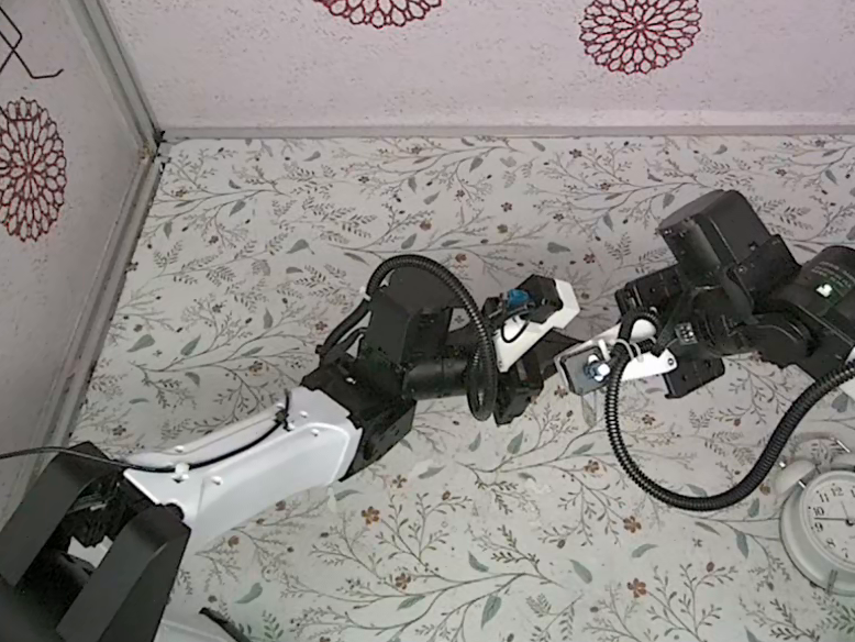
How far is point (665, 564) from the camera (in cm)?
84.9
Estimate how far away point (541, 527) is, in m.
0.872
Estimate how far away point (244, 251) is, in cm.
110.7
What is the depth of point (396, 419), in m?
0.646
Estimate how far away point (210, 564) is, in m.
0.846
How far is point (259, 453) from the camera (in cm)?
53.9
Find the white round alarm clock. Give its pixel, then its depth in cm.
(842, 530), 82.6 cm
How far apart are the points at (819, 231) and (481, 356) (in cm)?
62.4
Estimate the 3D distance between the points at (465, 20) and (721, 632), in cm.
79.9
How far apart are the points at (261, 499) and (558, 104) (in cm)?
83.4
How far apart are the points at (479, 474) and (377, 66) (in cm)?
59.5
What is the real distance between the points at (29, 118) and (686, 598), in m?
0.924
